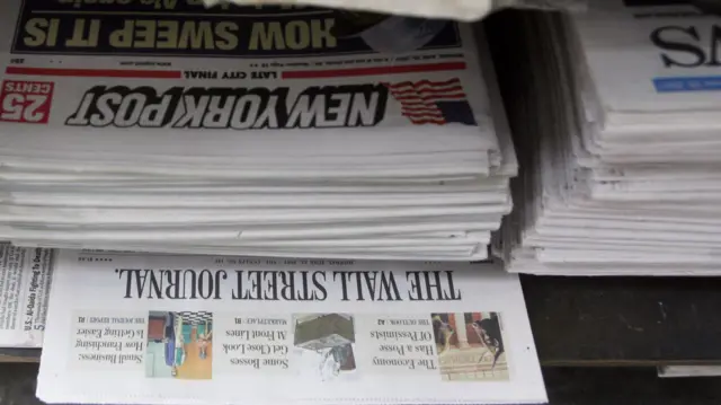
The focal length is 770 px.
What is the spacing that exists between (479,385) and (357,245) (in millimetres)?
111

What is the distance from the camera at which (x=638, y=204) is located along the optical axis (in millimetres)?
409

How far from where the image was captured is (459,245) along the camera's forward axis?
45 centimetres

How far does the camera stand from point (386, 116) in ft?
1.42

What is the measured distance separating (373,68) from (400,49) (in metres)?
0.02

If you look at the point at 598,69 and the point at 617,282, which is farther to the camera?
the point at 617,282

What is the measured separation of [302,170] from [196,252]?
95 millimetres

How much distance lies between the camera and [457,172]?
0.41 meters

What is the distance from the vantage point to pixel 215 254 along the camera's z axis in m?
0.47

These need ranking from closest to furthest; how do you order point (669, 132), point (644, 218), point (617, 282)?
point (669, 132) < point (644, 218) < point (617, 282)

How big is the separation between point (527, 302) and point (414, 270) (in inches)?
3.0

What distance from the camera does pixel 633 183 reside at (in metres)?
0.39

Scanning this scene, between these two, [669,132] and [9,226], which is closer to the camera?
[669,132]

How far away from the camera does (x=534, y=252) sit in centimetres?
46

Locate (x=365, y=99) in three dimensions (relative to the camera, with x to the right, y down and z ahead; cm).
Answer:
(0, -6, 45)

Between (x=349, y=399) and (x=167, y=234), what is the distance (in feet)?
0.47

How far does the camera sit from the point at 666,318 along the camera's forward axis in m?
0.49

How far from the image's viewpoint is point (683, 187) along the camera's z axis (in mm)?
397

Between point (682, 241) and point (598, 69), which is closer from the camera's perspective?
point (598, 69)

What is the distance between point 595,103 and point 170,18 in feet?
0.91

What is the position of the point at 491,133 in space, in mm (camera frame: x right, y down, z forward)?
(70, -37, 415)

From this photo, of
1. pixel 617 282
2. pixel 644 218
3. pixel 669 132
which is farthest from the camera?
pixel 617 282

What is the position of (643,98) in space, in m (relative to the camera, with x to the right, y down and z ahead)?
(0.13, -0.05, 0.35)
